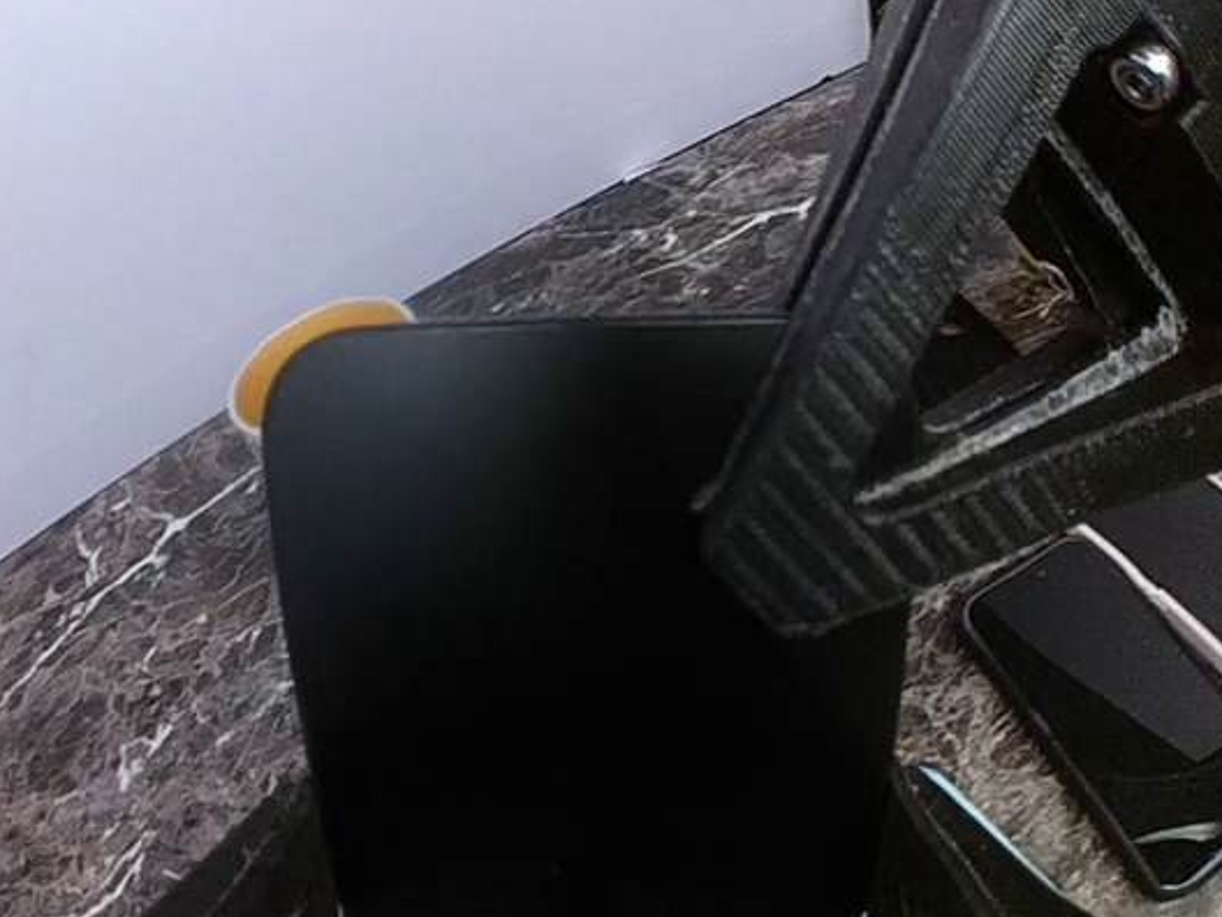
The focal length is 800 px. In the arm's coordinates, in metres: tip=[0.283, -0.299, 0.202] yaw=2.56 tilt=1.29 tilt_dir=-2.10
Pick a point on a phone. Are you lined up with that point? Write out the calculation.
Phone: pixel (1146, 739)
Spot straight below the gripper: (603, 822)
Error right in the picture ≈ 0.168 m
Error up in the picture ≈ 0.053 m
Picture right, in the arm's axes = (cos(yaw), sin(yaw)) = (cos(2.56), sin(2.56)) = (-0.836, 0.549)
Picture up, in the arm's axes = (-sin(yaw), cos(yaw)) = (-0.549, -0.836)
Move = error right * picture right + error up * picture up = 0.168 * (-0.836, 0.549) + 0.053 * (-0.549, -0.836) = (-0.170, 0.048) m
New position = tip + move = (0.283, -0.299) + (-0.170, 0.048) = (0.113, -0.251) m
Distance to move = sqrt((-0.170)^2 + 0.048^2) = 0.177 m
Lined up (within 0.02 m)? 0.177 >= 0.02, so no
